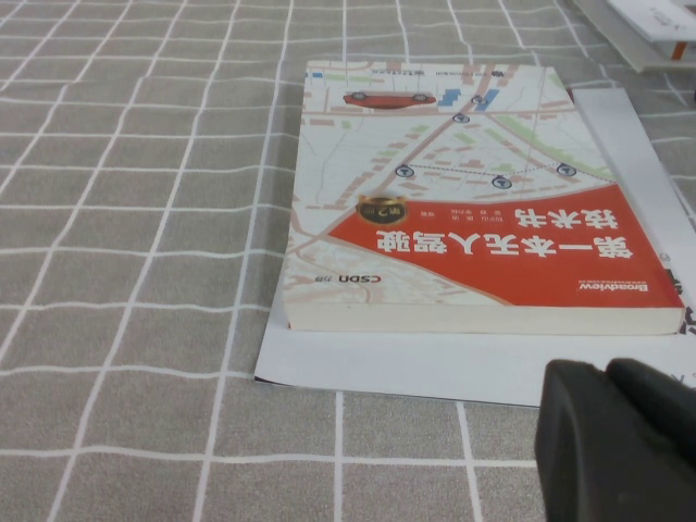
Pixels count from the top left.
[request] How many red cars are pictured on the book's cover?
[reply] There is one red car pictured on the cover.
[request] Does the surface at (455,345) sit beyond the 40 cm mark from the camera? Reply YES or NO.
[reply] NO.
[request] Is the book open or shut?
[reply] Shut
[request] What's the depth of the red map book at (468,207) in this frame? Tell me briefly.
[reply] Roughly 33.0 cm.
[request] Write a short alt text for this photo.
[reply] A Chinese book with a red and white map cover lies upside down to the camera on a white sheet, on a grey cloth with a white grid.
